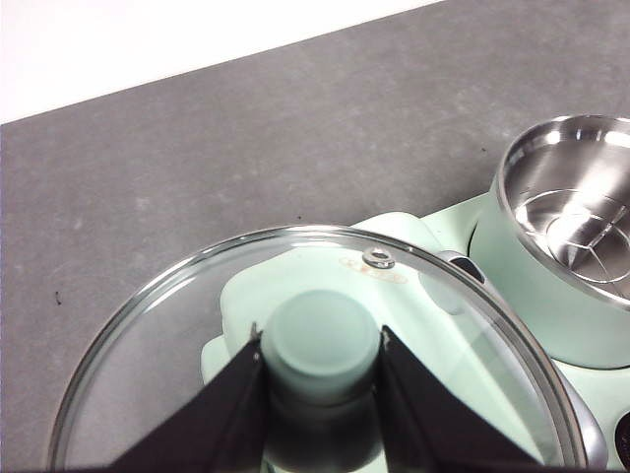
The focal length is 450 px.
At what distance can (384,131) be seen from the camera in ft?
1.719

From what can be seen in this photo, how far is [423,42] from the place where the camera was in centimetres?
62.5

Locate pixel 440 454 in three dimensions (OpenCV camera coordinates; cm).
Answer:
(1.8, 3.3, 6.8)

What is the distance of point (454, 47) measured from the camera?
0.617m

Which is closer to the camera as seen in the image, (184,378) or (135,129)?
(184,378)

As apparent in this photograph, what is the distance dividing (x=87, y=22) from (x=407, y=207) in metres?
0.405

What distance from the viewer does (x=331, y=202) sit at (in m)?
0.463

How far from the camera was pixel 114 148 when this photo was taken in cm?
51.3

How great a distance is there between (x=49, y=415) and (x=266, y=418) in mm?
324

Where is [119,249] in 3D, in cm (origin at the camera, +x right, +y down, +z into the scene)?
(-19.5, 1.2, 43.2)

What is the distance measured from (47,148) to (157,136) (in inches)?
4.88

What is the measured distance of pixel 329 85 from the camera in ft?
1.887

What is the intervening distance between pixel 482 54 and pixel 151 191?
463 millimetres

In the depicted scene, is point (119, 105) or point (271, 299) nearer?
point (271, 299)

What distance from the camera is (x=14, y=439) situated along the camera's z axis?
1.094ft

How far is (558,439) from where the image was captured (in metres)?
0.142

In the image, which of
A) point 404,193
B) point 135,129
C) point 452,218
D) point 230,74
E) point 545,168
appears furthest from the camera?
point 230,74

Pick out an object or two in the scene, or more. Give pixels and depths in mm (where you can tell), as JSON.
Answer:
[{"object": "glass lid", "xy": [198, 324]}, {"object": "small steamer", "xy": [581, 206], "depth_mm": 349}]
